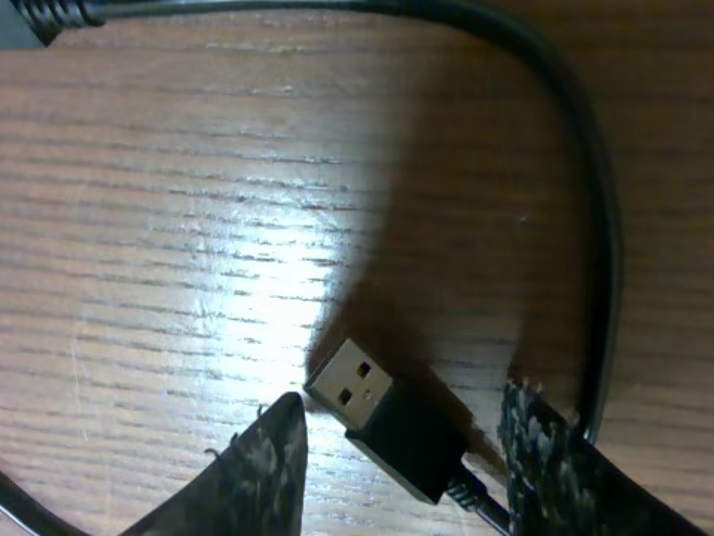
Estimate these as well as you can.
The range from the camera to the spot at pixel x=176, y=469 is 4.7 in.
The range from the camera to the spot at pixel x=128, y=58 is 3.3 in.
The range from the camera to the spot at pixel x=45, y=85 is 3.5 in.
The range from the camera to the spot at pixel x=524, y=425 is 3.2 in.
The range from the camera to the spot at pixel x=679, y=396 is 3.4 in.
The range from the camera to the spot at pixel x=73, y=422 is 4.7 in.
